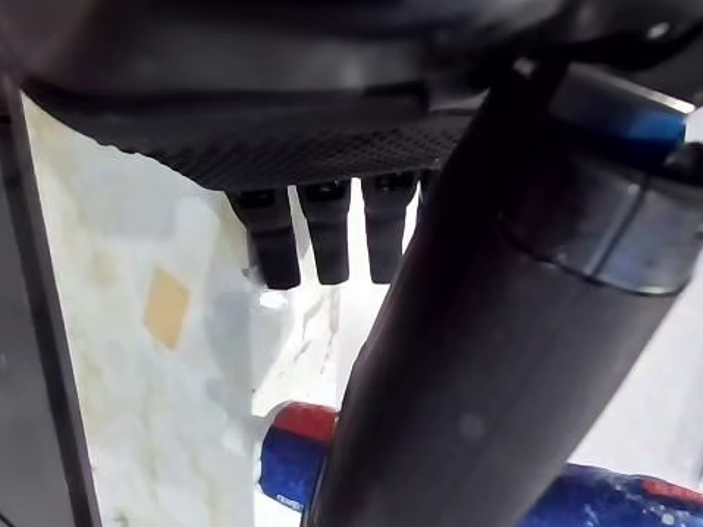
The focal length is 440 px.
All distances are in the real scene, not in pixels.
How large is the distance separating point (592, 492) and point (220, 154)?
0.323 feet

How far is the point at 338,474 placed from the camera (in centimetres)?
7.6

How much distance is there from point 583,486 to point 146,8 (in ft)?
0.362

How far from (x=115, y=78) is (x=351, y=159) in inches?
1.40

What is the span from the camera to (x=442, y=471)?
2.52 inches

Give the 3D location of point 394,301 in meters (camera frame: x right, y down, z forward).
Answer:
(0.006, 0.006, 0.065)

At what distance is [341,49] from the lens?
5.2 cm

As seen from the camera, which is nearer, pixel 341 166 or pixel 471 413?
pixel 471 413

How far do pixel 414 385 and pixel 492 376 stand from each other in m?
0.011

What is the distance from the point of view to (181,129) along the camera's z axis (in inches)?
2.51

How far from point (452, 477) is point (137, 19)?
70mm

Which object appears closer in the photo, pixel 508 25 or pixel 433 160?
pixel 508 25

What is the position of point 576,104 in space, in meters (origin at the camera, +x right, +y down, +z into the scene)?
(0.023, -0.016, 0.047)

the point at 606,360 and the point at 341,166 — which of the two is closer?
the point at 606,360

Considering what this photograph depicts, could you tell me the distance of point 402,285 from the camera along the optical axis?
0.063m

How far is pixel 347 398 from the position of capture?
7.5 centimetres

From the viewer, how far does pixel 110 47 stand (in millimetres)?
54

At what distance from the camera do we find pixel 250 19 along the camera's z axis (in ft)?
0.161

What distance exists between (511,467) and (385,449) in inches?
0.74

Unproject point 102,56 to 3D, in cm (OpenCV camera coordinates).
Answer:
(-2.8, -2.3, 5.5)

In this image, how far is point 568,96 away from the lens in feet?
0.156
